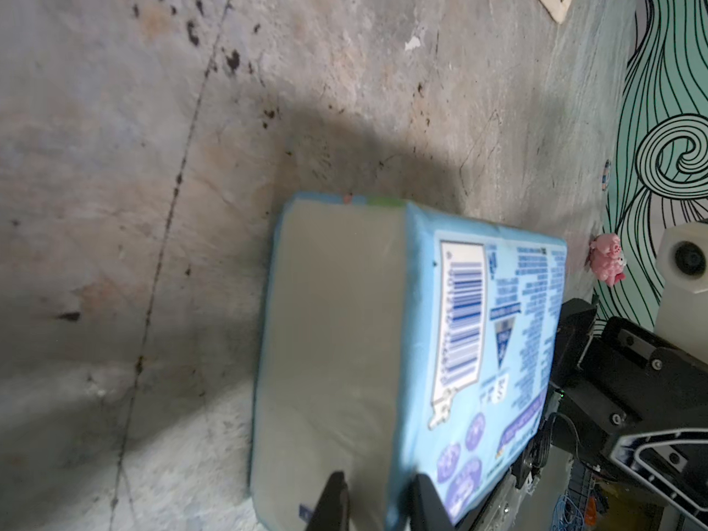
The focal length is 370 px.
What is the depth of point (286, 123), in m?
0.113
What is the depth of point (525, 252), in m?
0.136
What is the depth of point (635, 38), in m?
0.535
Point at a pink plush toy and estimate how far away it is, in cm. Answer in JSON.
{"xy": [607, 252], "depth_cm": 51.9}
